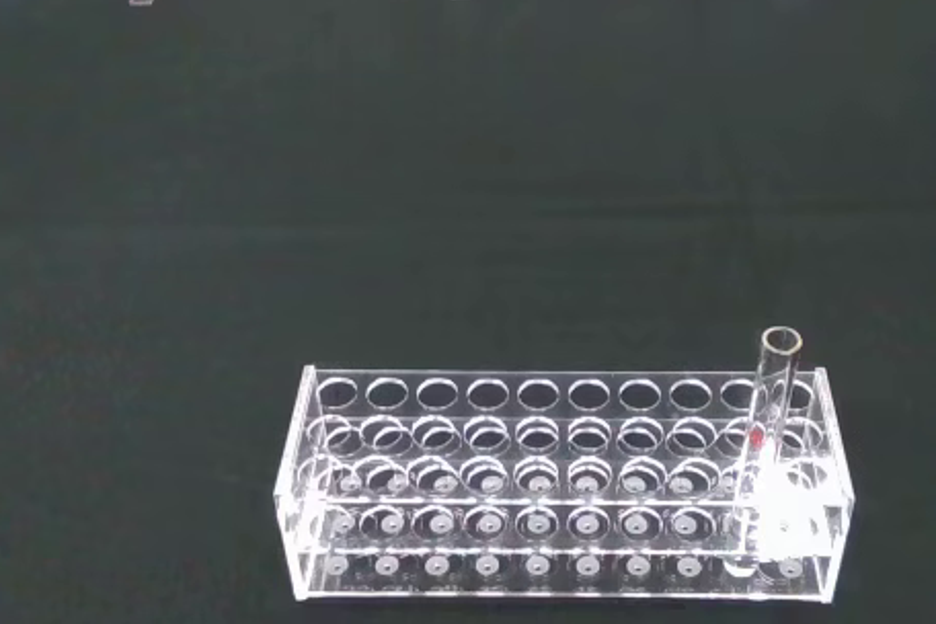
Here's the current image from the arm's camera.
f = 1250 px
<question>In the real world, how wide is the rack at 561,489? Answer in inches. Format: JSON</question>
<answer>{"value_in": 4.1}</answer>
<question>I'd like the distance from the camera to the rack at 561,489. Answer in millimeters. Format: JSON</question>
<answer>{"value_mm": 569}</answer>
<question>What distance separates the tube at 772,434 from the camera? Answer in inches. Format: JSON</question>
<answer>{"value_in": 21.0}</answer>
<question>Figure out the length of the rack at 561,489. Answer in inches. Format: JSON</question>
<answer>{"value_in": 9.8}</answer>
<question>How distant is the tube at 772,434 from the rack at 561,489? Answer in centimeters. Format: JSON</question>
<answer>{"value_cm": 10.1}</answer>
